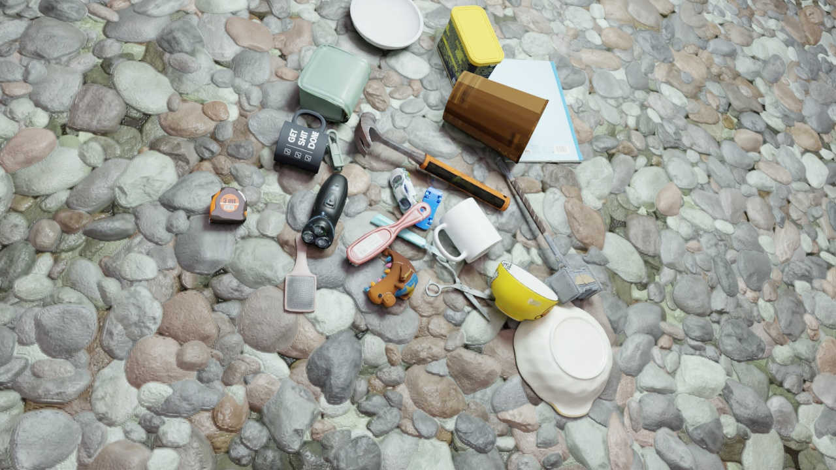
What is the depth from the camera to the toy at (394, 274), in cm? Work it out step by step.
Opposite edges: (400, 254), (376, 304)
Physical span across the line of sight: about 9.3 cm
Apparent span = sqrt((400 - 376)^2 + (304 - 254)^2) = 55 px
Focal length: about 600 px
Depth = focal length * physical span / apparent span = 600 * 9.3 / 55 = 101.5 cm
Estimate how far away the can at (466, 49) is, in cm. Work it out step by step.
Opposite edges: (455, 6), (486, 78)
Physical span across the line of sight: about 15.5 cm
Apparent span = sqrt((486 - 455)^2 + (78 - 6)^2) = 78 px
Depth = focal length * physical span / apparent span = 600 * 15.5 / 78 = 119.2 cm
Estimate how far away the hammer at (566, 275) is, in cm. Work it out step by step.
Opposite edges: (494, 155), (598, 292)
Physical span across the line of sight: about 32.2 cm
Apparent span = sqrt((598 - 494)^2 + (292 - 155)^2) = 172 px
Depth = focal length * physical span / apparent span = 600 * 32.2 / 172 = 112.3 cm
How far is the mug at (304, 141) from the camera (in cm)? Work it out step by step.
Opposite edges: (313, 111), (295, 167)
Physical span across the line of sight: about 10.2 cm
Apparent span = sqrt((313 - 295)^2 + (167 - 111)^2) = 59 px
Depth = focal length * physical span / apparent span = 600 * 10.2 / 59 = 103.7 cm
